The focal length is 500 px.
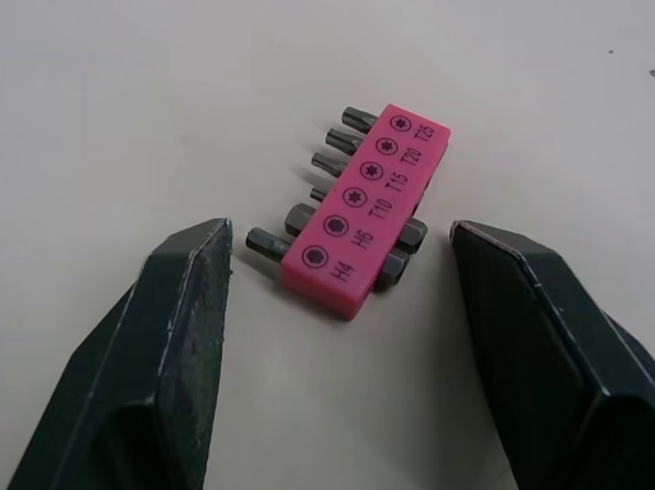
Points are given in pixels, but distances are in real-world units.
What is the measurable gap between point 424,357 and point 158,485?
0.050 m

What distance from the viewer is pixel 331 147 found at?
115 mm

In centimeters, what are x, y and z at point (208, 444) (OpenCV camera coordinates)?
(-1.8, 3.1, 7.8)

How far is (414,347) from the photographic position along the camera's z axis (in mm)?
95

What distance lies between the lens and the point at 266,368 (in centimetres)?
9.3

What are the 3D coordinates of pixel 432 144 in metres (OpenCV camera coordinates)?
(0.022, -0.021, 0.106)

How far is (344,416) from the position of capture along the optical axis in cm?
8.9

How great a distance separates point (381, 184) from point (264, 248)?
0.088ft

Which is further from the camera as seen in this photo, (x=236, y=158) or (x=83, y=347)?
(x=236, y=158)

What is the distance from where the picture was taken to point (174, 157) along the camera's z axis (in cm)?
11.4

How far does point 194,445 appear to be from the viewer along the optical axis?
0.227 ft

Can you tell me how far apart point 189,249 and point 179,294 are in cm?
1.1

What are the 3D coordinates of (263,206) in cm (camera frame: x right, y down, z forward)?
(-1.4, -0.8, 10.8)

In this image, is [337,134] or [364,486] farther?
[337,134]

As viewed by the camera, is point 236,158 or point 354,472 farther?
point 236,158

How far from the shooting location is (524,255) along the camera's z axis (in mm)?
75

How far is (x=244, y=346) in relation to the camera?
0.312ft

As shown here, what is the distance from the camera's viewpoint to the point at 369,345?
95 millimetres

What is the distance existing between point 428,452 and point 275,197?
0.059 m
